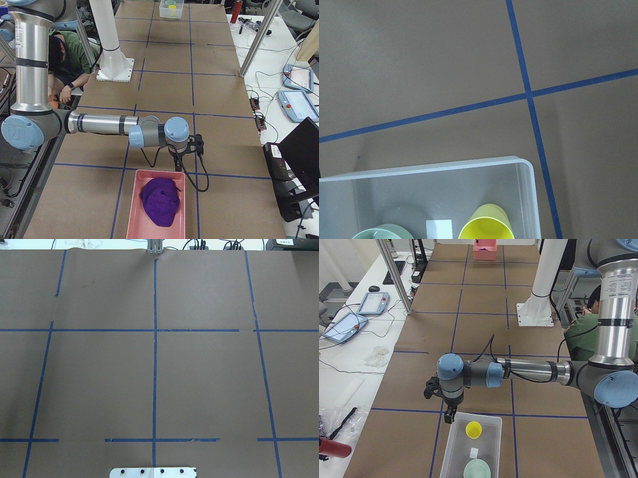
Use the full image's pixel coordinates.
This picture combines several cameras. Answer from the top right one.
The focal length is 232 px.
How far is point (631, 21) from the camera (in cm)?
36.8
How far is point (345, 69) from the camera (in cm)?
41.9
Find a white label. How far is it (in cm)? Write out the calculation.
Position in the image: (439, 230)
Opposite edges: (426, 229), (452, 229)
Size in the image = 452 − 426 = 26 px
Actual size ≈ 4.5 cm
Depth = focal length × actual size ÷ size in the image = 232 × 4.5 ÷ 26 = 40.2 cm
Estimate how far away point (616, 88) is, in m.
0.369
